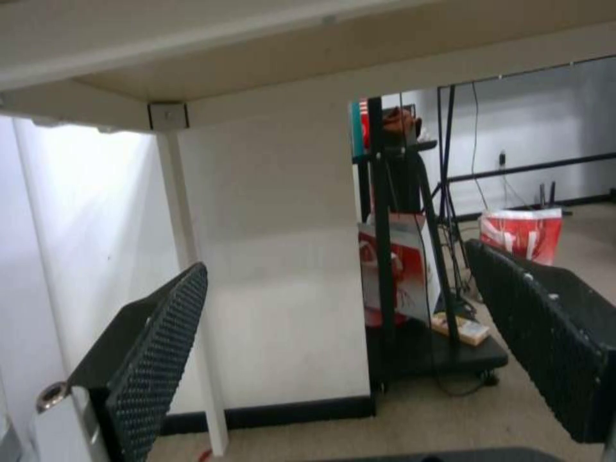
<question>Tell me how far into the scene the spot at (284,322) sits, measured from the camera. [millimetres] Use a full sentence.</question>
<answer>Measured from the camera, the spot at (284,322) is 912 mm away.</answer>
<question>how far is the spot at (95,198) from the spot at (284,322) in real life
[millimetres] Use a full sentence.</question>
<answer>The straight-line distance between the spot at (284,322) and the spot at (95,198) is 602 mm.</answer>
<question>What's the depth of the spot at (430,312) in this frame? [millimetres] Use a full sentence.</question>
<answer>The camera sees the spot at (430,312) at a depth of 1096 mm.</answer>
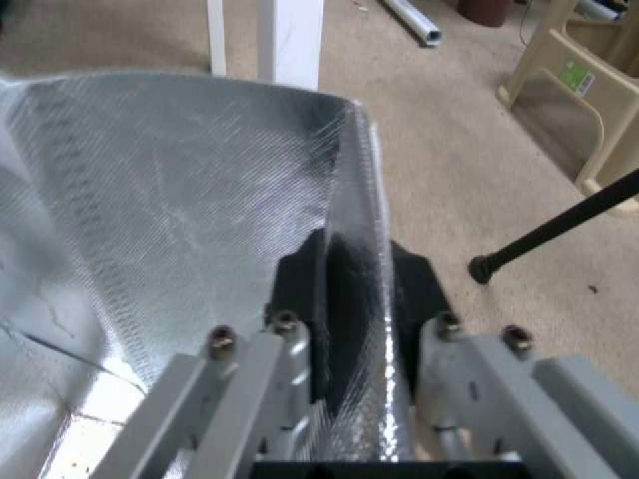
<question>Tell me how far into the scene the spot at (603,246) sits, measured from the camera. [millimetres] Use a full sentence.</question>
<answer>Measured from the camera, the spot at (603,246) is 559 mm away.</answer>
<question>how far is the spot at (500,278) from the spot at (607,140) in real life
[millimetres] Use a full sentence.</question>
<answer>The straight-line distance between the spot at (607,140) and the spot at (500,278) is 362 mm.</answer>
<question>What's the depth of the spot at (584,56) in this frame? [millimetres] Use a full sentence.</question>
<answer>The camera sees the spot at (584,56) at a depth of 656 mm.</answer>
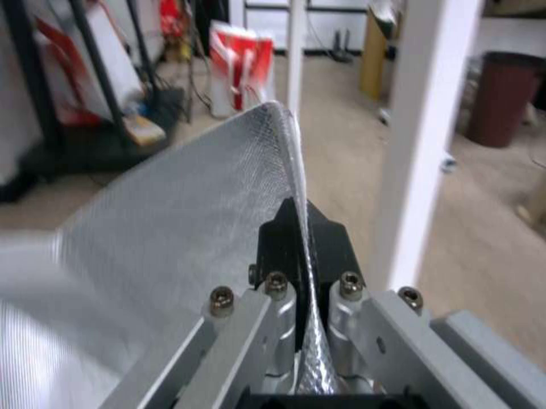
<question>Tell me how far into the scene the spot at (33,61) sits, measured from the camera. [millimetres] Use a full sentence.</question>
<answer>Measured from the camera, the spot at (33,61) is 806 mm away.</answer>
<question>how far is the spot at (448,267) from the spot at (373,172) in real life
[millimetres] Use a full sentence.</question>
<answer>The straight-line distance between the spot at (373,172) and the spot at (448,267) is 429 mm.</answer>
<question>What's the depth of the spot at (74,104) in this frame? [millimetres] Use a full sentence.</question>
<answer>The camera sees the spot at (74,104) at a depth of 1026 mm.</answer>
